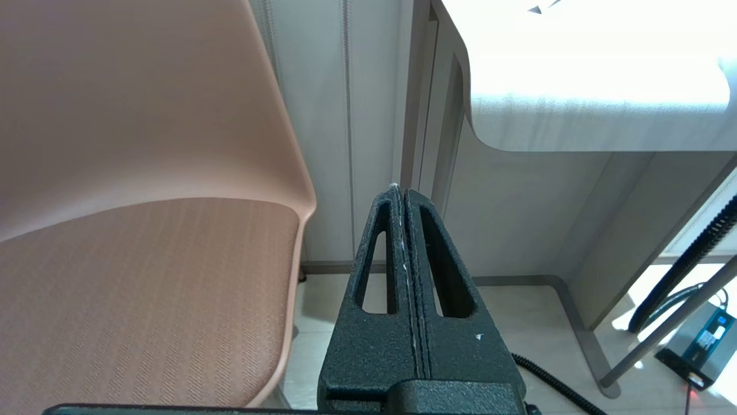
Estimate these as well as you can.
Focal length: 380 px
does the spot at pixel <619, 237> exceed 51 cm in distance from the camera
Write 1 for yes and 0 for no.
1
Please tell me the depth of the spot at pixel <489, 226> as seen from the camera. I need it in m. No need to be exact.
Along the camera's viewing axis, the spot at pixel <489, 226> is 0.81 m out.
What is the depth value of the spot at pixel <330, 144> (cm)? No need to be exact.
The camera is separated from the spot at pixel <330, 144> by 75 cm.
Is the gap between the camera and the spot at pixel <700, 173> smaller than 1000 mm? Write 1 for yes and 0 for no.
1
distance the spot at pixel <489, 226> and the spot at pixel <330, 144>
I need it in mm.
The distance separating the spot at pixel <489, 226> and the spot at pixel <330, 144> is roughly 382 mm.
